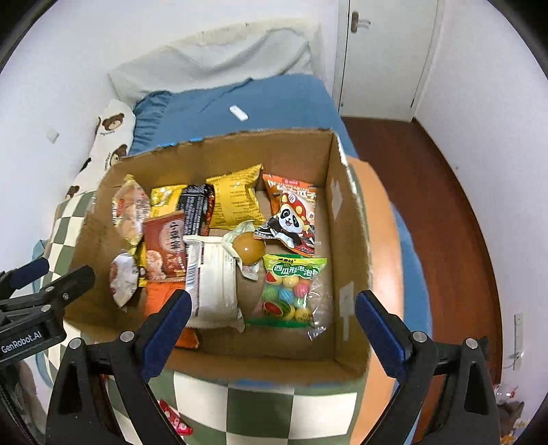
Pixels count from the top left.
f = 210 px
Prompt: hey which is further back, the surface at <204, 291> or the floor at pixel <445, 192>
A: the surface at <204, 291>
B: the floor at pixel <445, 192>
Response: B

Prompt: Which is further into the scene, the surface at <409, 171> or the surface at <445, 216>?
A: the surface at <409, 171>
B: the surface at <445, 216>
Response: A

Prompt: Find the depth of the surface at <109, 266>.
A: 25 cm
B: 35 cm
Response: A

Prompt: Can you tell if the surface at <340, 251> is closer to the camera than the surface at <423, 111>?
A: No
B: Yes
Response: B

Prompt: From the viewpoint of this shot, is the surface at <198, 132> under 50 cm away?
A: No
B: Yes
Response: A

